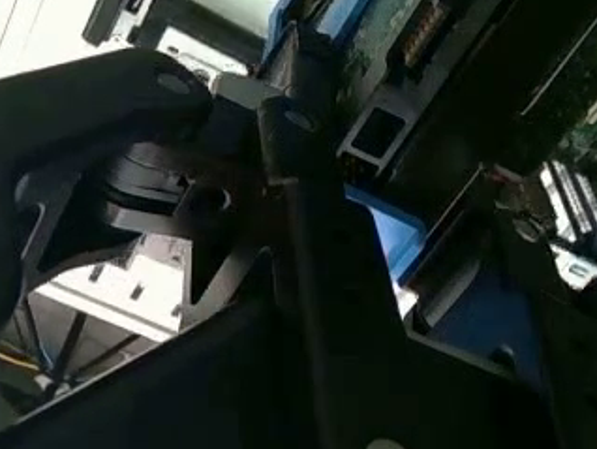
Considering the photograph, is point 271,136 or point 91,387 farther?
point 271,136

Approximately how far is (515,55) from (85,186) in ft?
0.22

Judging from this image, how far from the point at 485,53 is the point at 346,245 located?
0.04 meters

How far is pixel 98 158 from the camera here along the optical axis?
0.314 ft

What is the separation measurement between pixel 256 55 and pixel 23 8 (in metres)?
0.25

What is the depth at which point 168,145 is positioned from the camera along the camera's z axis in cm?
10.5

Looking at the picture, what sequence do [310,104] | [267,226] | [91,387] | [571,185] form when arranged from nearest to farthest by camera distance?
[91,387] < [267,226] < [310,104] < [571,185]

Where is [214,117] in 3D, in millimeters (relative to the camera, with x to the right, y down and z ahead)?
(-13, -16, 113)

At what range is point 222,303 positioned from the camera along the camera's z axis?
10.2 cm

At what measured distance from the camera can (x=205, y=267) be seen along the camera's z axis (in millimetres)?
111

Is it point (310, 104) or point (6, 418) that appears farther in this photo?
point (310, 104)

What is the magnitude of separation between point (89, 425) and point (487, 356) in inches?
2.32

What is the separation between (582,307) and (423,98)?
4.2 centimetres

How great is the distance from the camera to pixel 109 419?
0.219 feet

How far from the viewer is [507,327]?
4.02 inches

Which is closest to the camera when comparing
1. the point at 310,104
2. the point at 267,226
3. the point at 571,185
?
the point at 267,226

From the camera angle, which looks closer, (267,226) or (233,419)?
(233,419)

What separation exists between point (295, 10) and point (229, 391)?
0.13 meters

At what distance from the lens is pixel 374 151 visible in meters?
0.12

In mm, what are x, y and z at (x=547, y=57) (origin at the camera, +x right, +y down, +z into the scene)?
(39, -26, 113)

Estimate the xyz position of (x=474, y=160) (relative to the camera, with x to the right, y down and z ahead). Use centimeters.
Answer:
(3.0, -1.1, 12.5)

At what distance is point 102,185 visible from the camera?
0.341ft

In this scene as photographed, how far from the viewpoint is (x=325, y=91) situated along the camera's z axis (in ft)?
0.44
